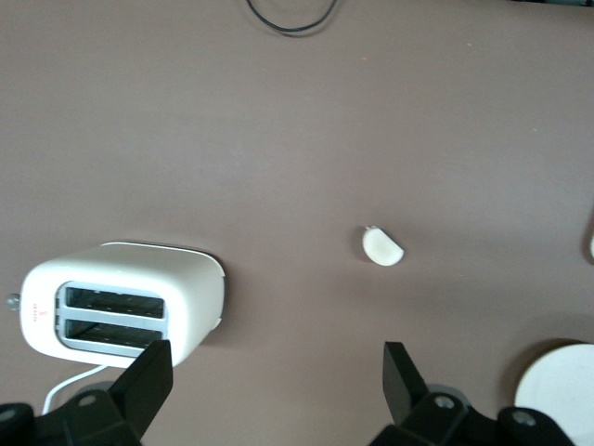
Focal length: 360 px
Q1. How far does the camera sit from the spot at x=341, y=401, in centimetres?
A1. 59.1 cm.

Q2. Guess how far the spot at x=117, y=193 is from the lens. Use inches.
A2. 23.1 in.

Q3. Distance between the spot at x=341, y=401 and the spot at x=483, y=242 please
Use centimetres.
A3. 34.3 cm.

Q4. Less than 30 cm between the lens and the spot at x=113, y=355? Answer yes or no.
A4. No.

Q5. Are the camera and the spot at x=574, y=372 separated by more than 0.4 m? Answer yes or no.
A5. Yes.

